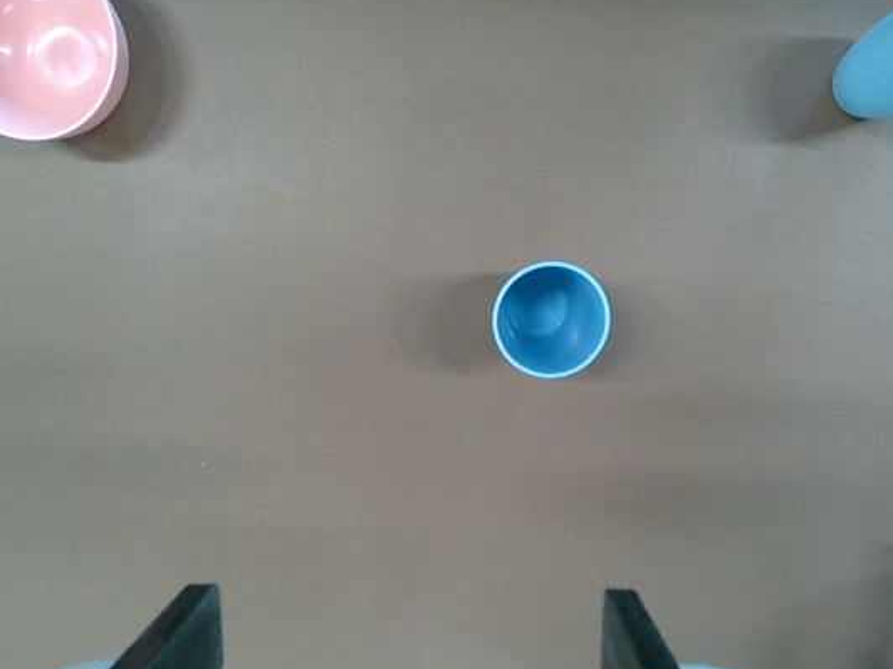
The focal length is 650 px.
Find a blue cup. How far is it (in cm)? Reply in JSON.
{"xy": [551, 311], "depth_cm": 53.4}
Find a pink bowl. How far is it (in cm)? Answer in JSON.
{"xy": [26, 37], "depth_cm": 49.5}
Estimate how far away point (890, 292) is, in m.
0.530
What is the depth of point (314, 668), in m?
0.607
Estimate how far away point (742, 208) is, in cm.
52.1
